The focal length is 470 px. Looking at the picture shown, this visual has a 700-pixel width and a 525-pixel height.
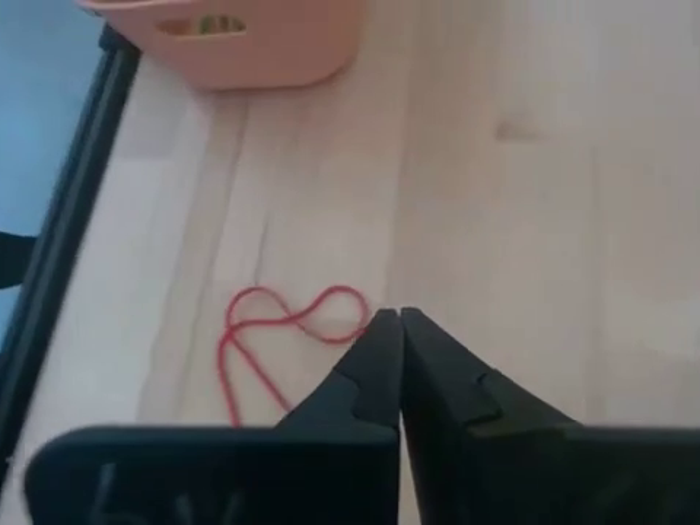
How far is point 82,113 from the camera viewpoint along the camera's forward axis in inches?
12.22

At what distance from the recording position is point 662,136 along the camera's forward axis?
0.711ft

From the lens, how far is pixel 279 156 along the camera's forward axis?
26.3 cm

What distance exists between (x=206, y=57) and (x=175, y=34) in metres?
0.019

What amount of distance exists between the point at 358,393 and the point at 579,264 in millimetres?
170

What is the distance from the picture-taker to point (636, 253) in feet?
0.665

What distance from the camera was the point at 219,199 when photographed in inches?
10.36

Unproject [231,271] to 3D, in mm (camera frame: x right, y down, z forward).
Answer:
(-62, 5, 246)

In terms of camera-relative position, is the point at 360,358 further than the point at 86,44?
No

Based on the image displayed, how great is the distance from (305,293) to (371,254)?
37 millimetres

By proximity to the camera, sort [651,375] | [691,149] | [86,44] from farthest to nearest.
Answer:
[86,44], [691,149], [651,375]

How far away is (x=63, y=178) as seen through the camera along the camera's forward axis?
0.966 ft

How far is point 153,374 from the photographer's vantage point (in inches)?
9.34

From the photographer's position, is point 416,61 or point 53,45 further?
point 53,45

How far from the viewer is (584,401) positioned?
18.9cm

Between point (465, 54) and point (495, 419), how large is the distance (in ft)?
0.785

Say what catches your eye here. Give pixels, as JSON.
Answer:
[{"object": "red band", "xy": [273, 318]}]

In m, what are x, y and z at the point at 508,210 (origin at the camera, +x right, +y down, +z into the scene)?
(0.074, -0.024, 0.222)
